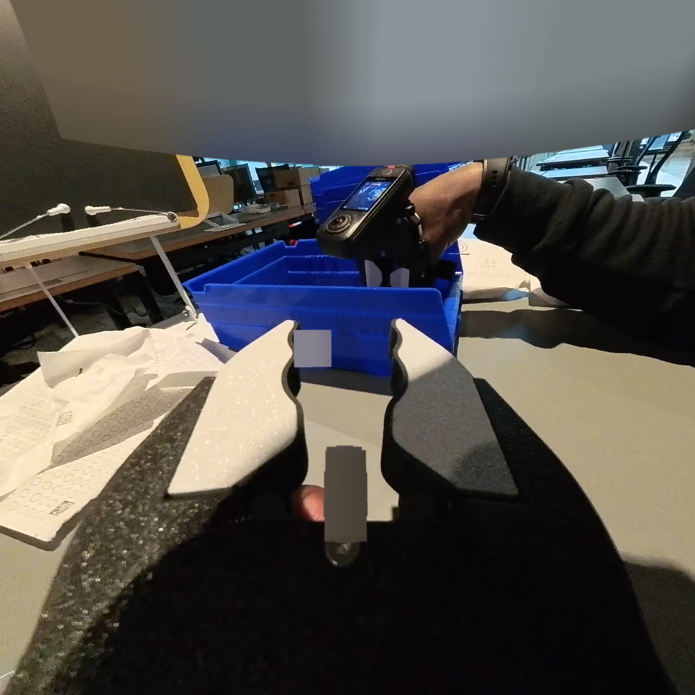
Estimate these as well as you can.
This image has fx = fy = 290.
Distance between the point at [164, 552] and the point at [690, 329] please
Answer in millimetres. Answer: 422
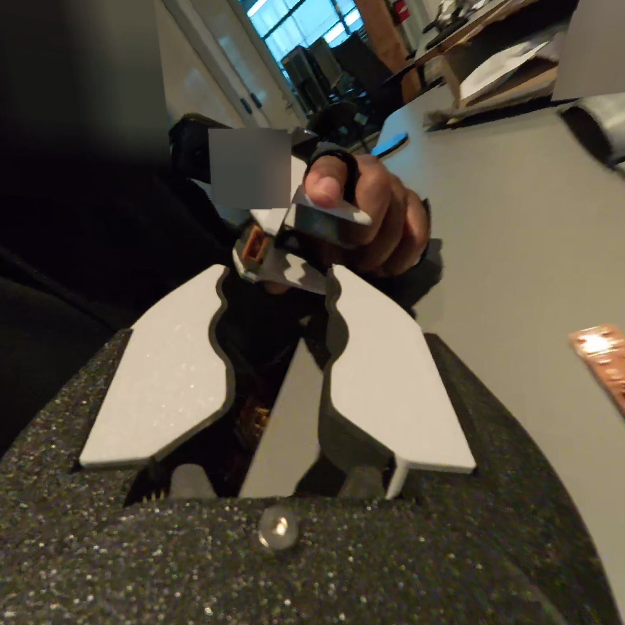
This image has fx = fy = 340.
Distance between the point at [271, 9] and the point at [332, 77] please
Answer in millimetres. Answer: 3047
